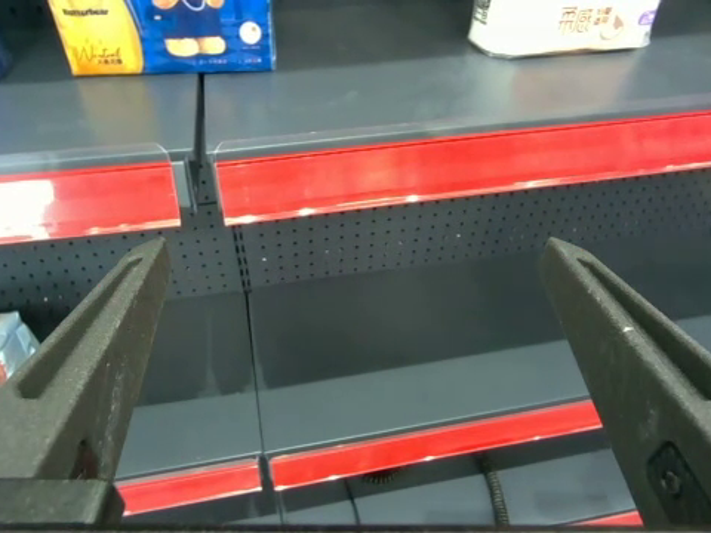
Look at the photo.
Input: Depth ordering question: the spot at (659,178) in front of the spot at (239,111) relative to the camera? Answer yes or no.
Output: No
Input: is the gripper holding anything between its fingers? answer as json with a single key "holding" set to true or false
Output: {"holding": false}
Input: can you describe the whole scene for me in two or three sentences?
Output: two dark gripper fingers reach in from the left and right in front of grey store-style shelves with red strips along their edges. a blue and yellow packet and a mostly white package sit on the upper shelf, and part of another item shows at the left edge. the middle of the lower shelf is empty, with a perforated panel behind it.
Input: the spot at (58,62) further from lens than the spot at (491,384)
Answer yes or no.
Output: No
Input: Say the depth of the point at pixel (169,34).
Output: 14.2 inches
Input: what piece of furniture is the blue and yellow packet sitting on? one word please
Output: shelf
